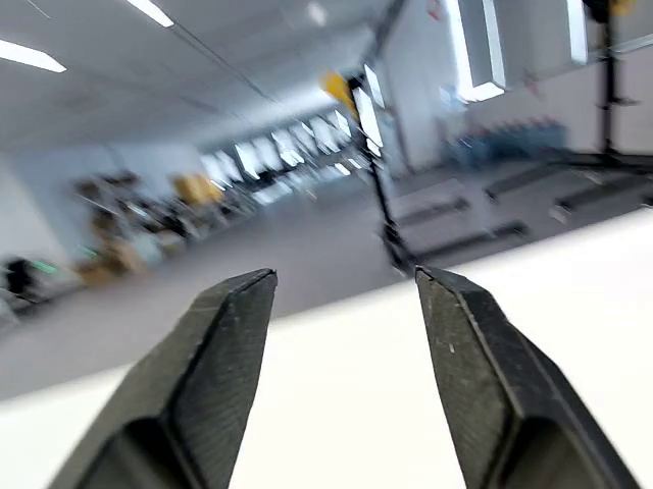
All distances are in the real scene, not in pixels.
dist the point at (199, 411) to the point at (239, 293)? Tell me briefly. Answer: Best guess: 2.7 centimeters.
Say the depth of the point at (456, 343). Answer in a sentence. Answer: I'd say 6.9 centimeters.
If I'm looking through this camera, how far away is the point at (447, 314)? Tell me briefly. Answer: Somewhere near 7.3 centimeters.
Do you think the point at (221, 386) or the point at (68, 473) is closer to the camera? Tell me briefly. Answer: Looks like the point at (68, 473).
If I'm looking through this camera, how far away is the point at (223, 348)? Tell me briefly. Answer: Roughly 6.5 centimeters from the viewpoint.
